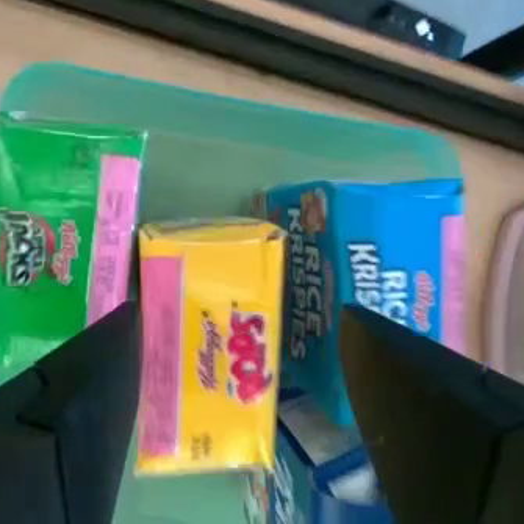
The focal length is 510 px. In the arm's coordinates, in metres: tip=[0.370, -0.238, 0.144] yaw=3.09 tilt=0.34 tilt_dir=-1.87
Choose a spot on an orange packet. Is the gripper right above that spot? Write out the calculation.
Orange packet: at (211, 260)
Going straight down, the gripper lands at: (228, 304)
Offset right in the image ≈ -0.005 m
Offset up in the image ≈ 0.012 m
Image right, in the arm's axes = (cos(yaw), sin(yaw)) = (cos(3.09), sin(3.09)) = (-0.999, 0.052)
Image up, in the arm's axes = (-sin(yaw), cos(yaw)) = (-0.052, -0.999)
Move = offset right × image right + offset up × image up = -0.005 × (-0.999, 0.052) + 0.012 × (-0.052, -0.999) = (0.004, -0.012) m
Target = tip + move = (0.370, -0.238) + (0.004, -0.012) = (0.374, -0.250) m
Distance to move = √(0.004² + (-0.012)²) = 0.013 m
Lined up (within 0.02 m)? 0.013 < 0.02, so yes
